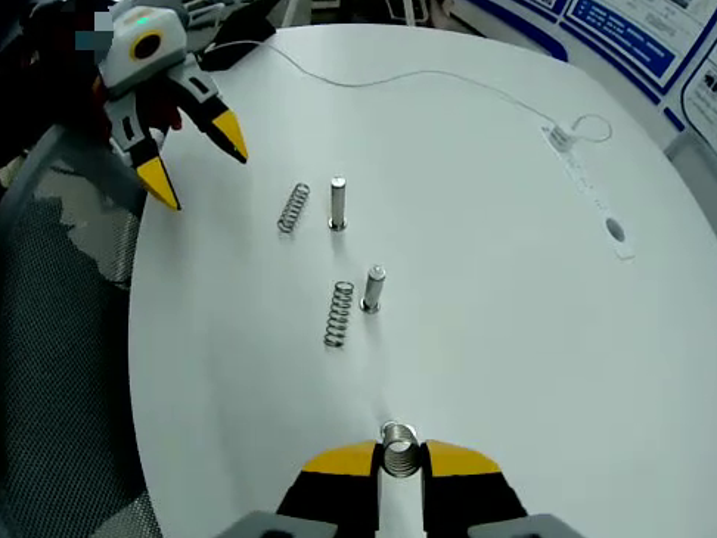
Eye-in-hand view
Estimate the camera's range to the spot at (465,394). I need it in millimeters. 220
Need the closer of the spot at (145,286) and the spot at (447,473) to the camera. spot at (447,473)
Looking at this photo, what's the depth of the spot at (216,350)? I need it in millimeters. 227
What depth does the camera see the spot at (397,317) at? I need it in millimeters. 249
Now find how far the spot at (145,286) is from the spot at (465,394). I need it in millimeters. 303
